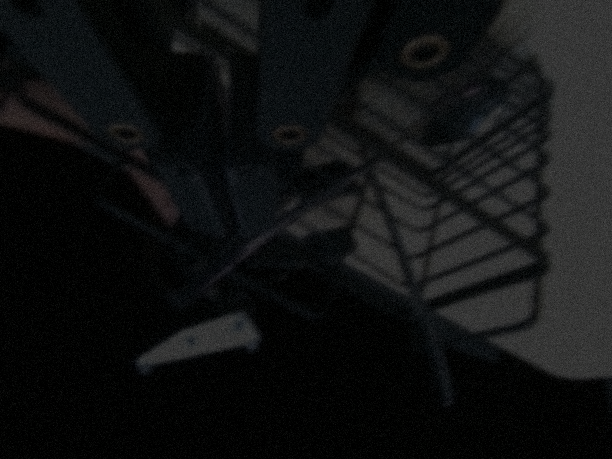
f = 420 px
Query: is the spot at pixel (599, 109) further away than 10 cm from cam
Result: Yes.
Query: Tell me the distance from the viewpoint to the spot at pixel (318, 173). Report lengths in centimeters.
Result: 25.4 cm.
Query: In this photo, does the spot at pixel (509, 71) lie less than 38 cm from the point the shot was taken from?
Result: Yes.
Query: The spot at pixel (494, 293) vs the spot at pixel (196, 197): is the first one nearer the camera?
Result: No.
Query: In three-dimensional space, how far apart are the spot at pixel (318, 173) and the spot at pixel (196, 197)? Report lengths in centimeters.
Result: 17.1 cm.
